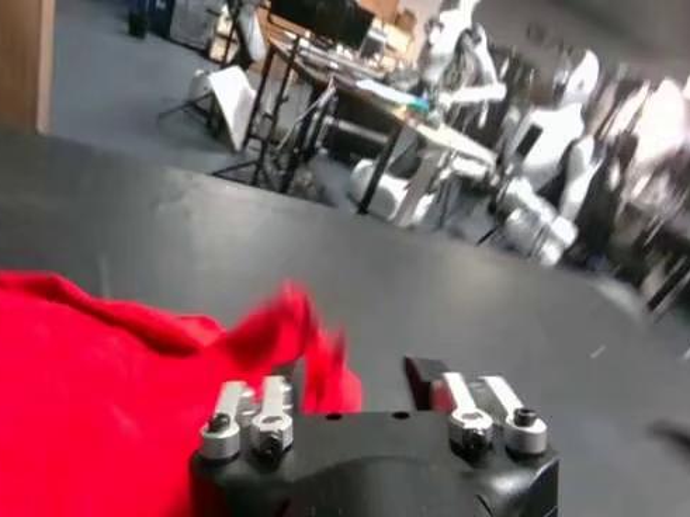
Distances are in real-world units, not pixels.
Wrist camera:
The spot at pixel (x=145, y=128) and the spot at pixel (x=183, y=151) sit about 0.32 meters from each other.
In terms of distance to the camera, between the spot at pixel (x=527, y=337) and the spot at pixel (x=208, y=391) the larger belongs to the spot at pixel (x=527, y=337).
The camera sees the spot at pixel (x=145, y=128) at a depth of 2.86 meters.
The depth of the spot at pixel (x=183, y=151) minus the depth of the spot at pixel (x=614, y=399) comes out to 2.26 meters.
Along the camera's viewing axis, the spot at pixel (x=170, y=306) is 0.36 meters out.
